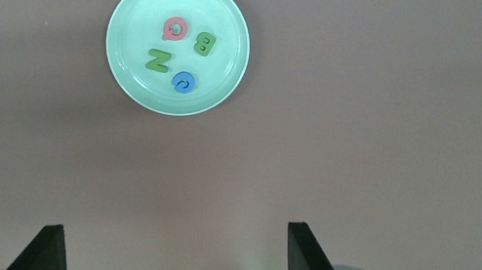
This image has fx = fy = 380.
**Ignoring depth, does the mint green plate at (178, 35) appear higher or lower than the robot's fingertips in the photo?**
In the photo, the mint green plate at (178, 35) appears higher than the robot's fingertips.

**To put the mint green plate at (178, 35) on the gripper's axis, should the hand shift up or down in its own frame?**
In the gripper's frame, pointing straight at the mint green plate at (178, 35) requires the gripper to move up.

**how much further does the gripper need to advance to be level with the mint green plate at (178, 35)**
The remaining forward travel before the fingers are even with the mint green plate at (178, 35) is 0.386 metres.

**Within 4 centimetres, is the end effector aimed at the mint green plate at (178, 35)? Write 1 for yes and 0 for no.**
0

